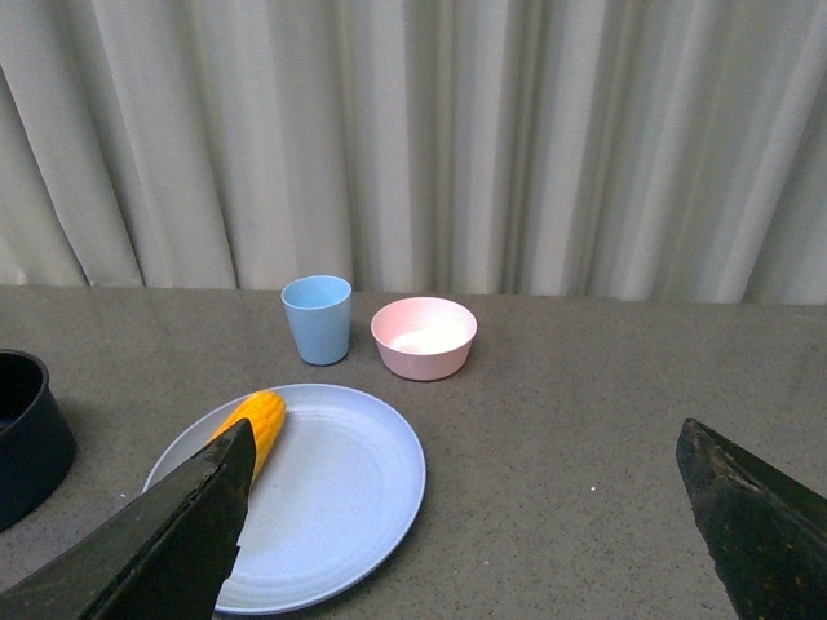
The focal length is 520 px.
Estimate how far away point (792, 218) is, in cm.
66.5
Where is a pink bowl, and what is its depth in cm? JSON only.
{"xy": [423, 335], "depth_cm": 63.5}
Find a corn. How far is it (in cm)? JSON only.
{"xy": [262, 407], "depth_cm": 46.5}
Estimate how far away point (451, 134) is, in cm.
65.9
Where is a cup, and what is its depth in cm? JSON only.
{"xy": [323, 315], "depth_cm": 54.9}
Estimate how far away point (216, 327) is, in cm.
66.7
